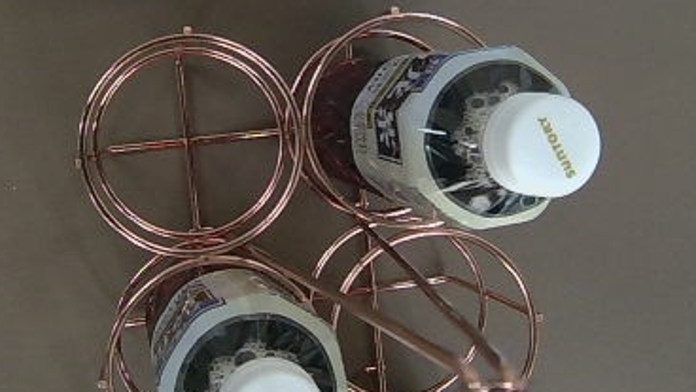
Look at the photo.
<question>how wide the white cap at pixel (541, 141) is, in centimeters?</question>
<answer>Around 3.3 centimeters</answer>
